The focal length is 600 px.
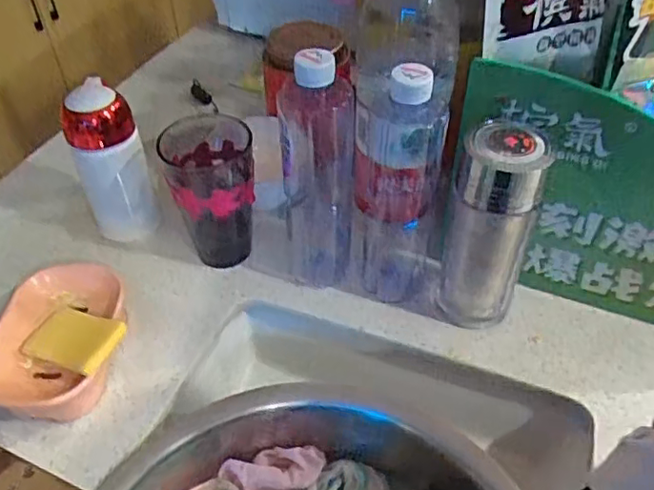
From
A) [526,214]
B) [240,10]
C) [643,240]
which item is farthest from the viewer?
[240,10]

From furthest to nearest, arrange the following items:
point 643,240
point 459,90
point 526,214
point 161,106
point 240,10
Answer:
point 240,10 → point 161,106 → point 459,90 → point 643,240 → point 526,214

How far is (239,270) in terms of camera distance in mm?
620

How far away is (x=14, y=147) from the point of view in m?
1.803

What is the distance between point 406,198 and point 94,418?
0.345 m

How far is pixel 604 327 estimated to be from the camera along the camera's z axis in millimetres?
569

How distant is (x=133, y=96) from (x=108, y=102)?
246mm

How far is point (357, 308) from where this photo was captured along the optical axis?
22.89 inches

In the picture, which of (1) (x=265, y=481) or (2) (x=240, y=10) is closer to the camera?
(1) (x=265, y=481)

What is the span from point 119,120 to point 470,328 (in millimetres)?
388

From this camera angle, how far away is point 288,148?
1.659ft

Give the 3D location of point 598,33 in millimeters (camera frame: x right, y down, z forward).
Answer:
(219, -171, 486)

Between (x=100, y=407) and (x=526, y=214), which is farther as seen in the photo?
(x=100, y=407)

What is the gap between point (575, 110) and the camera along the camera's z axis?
18.08 inches

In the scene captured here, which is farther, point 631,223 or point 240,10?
point 240,10

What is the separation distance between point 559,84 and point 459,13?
152 mm

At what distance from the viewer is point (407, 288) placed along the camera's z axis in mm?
593

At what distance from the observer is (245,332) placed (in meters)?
0.618

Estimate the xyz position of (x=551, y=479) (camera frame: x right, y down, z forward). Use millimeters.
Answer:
(202, 211, 541)

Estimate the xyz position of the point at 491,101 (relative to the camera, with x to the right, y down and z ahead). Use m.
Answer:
(0.131, -0.114, 0.477)

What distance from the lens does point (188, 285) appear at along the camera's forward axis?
1.984 ft

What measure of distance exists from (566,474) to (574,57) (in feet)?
1.175

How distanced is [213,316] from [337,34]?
33.9 cm
